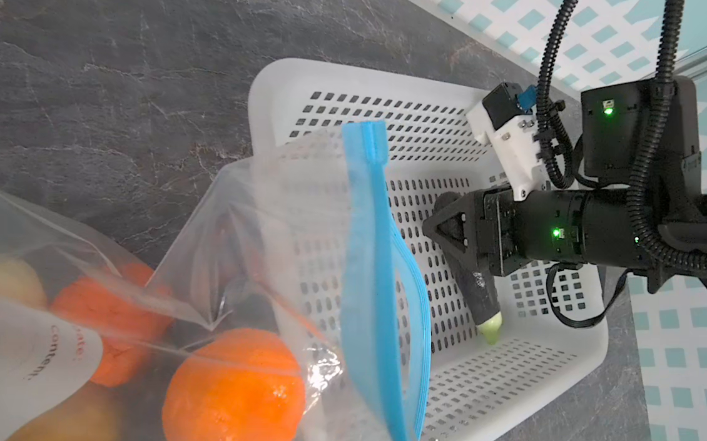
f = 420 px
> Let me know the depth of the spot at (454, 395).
approximately 34.2 cm
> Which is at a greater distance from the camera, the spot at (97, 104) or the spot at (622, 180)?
the spot at (97, 104)
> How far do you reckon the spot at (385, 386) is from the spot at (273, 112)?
approximately 21.3 cm
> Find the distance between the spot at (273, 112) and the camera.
approximately 26.3 cm
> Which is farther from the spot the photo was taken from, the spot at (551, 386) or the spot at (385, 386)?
the spot at (551, 386)
